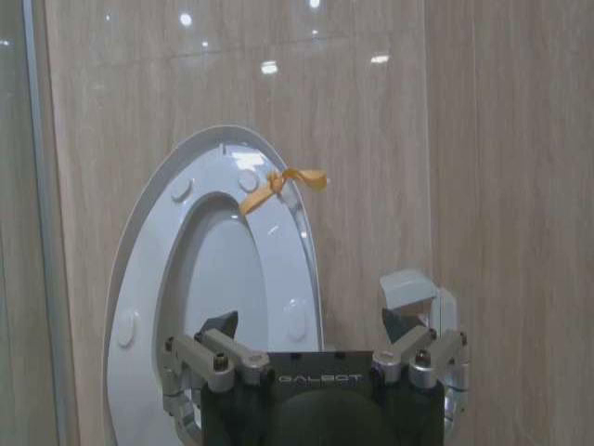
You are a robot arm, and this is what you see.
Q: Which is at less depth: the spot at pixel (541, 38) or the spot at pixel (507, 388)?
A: The spot at pixel (541, 38)
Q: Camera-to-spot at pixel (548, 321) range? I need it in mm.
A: ~363 mm
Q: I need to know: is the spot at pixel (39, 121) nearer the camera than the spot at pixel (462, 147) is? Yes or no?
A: No
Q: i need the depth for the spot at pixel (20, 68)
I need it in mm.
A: ~806 mm
